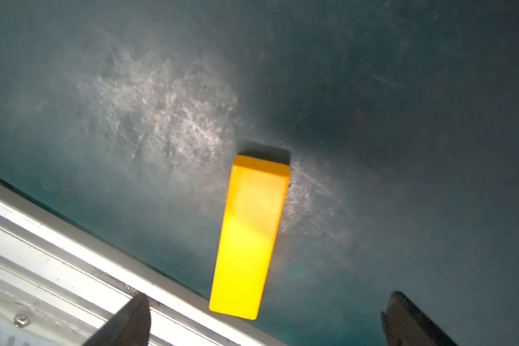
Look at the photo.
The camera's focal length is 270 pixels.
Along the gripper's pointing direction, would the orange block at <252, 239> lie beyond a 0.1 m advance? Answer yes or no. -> no
